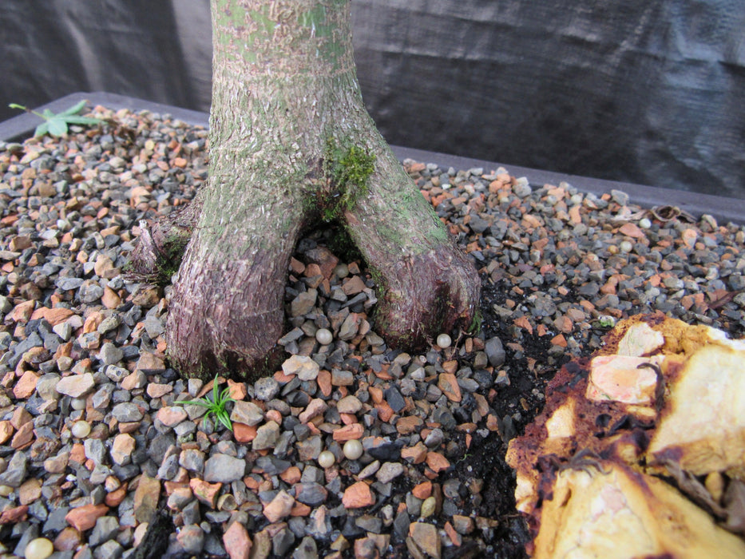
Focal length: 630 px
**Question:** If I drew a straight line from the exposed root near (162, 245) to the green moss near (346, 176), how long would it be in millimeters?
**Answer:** 69

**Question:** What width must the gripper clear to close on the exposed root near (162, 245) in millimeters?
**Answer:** 17

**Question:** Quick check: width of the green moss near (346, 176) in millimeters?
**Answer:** 13

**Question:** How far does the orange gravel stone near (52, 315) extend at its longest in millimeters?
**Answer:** 13

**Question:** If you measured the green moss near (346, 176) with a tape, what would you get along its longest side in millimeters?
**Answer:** 22

